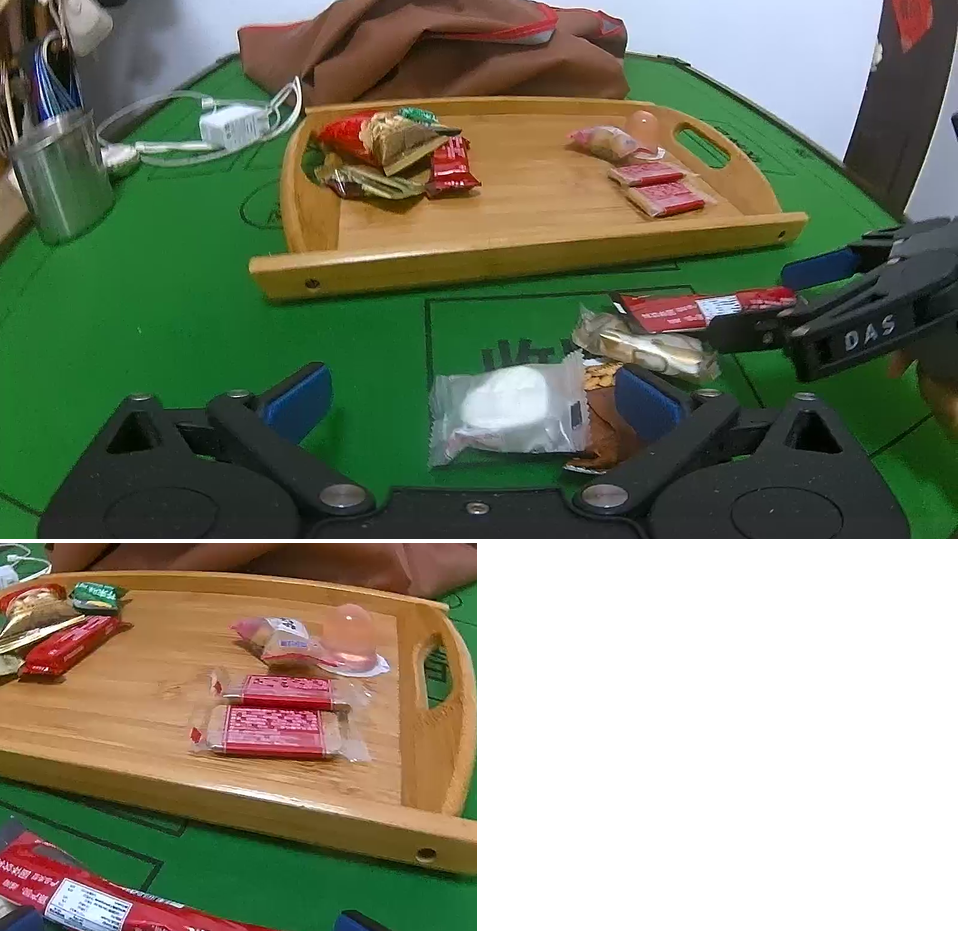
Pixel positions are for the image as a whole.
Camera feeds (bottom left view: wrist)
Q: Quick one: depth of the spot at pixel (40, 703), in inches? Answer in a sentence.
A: Seen from the camera, the spot at pixel (40, 703) lies at a depth of 10.3 inches.
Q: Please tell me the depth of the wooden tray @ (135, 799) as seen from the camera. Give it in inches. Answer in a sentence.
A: In camera coordinates, the wooden tray @ (135, 799) has a depth of 7.7 inches.
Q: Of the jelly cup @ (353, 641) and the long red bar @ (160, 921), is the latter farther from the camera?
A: no
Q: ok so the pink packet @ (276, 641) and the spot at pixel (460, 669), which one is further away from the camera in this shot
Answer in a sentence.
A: Given the pink packet @ (276, 641) and the spot at pixel (460, 669), the farther one from the lens is the pink packet @ (276, 641).
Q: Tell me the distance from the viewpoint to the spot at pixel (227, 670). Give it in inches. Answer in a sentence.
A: The distance from the camera to the spot at pixel (227, 670) is 11.1 inches.
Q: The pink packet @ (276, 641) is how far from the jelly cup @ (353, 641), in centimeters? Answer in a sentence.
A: The straight-line distance between the jelly cup @ (353, 641) and the pink packet @ (276, 641) is 4.9 centimeters.
